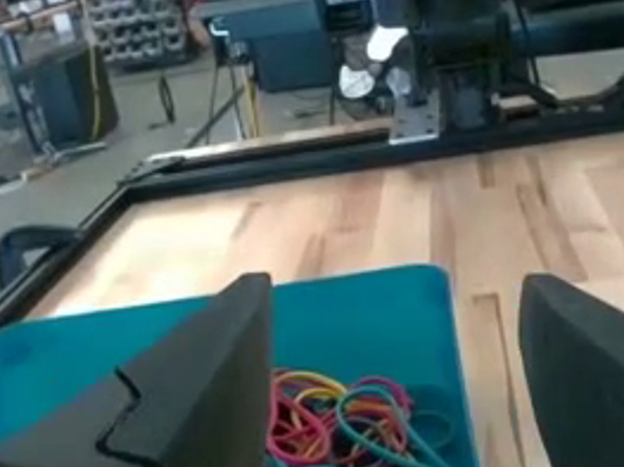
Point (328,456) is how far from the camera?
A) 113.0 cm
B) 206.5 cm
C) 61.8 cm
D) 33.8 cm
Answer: D
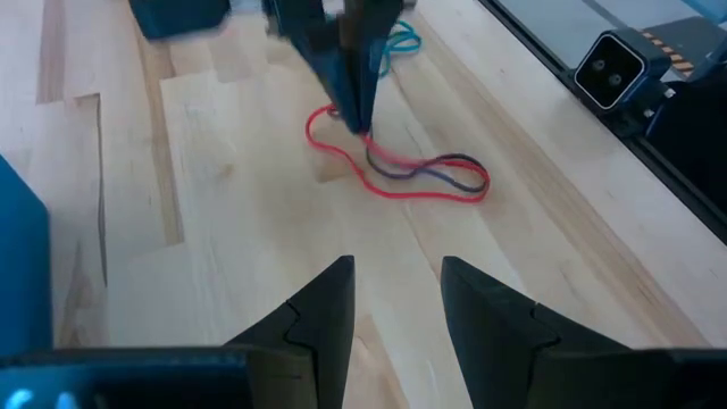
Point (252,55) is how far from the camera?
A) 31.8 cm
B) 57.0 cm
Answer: A
